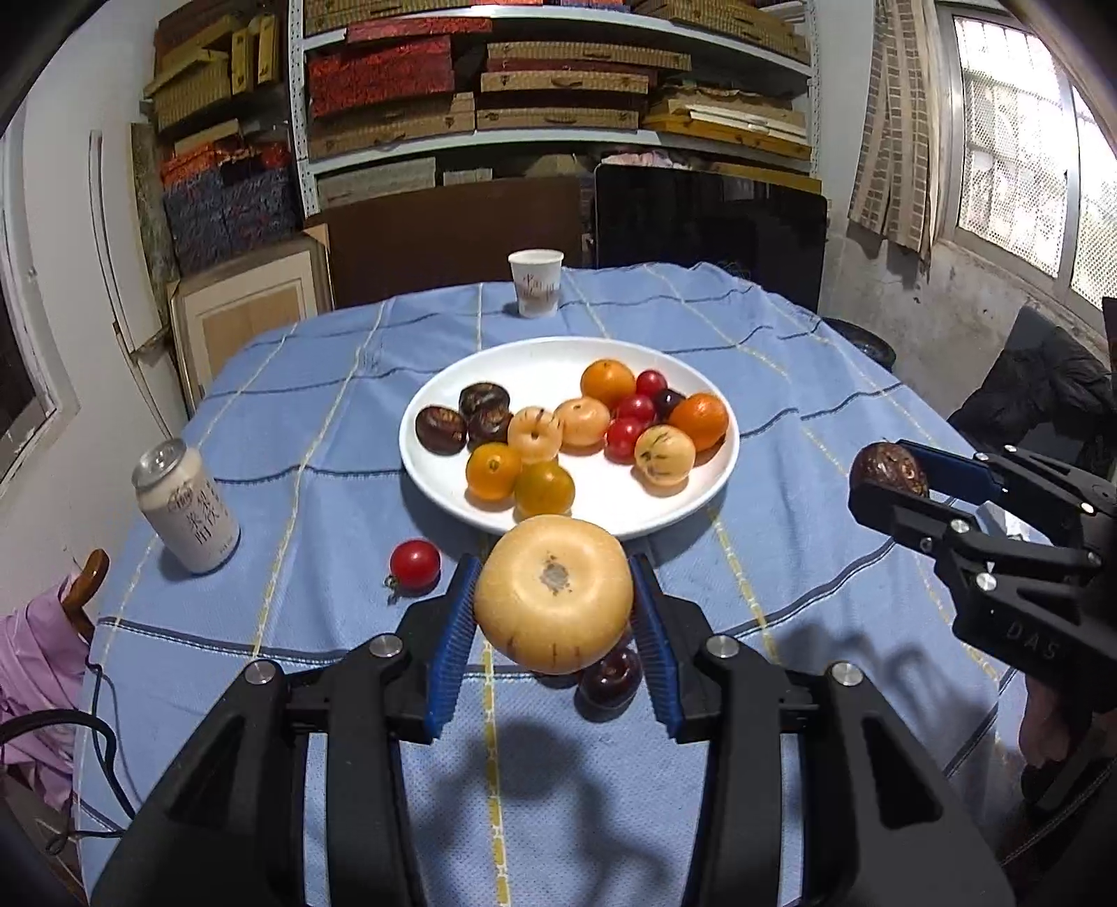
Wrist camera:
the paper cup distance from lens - 521 millimeters
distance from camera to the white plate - 408 millimeters
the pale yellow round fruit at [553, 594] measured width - 40 millimeters
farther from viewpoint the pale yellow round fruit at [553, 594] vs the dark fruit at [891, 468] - The dark fruit
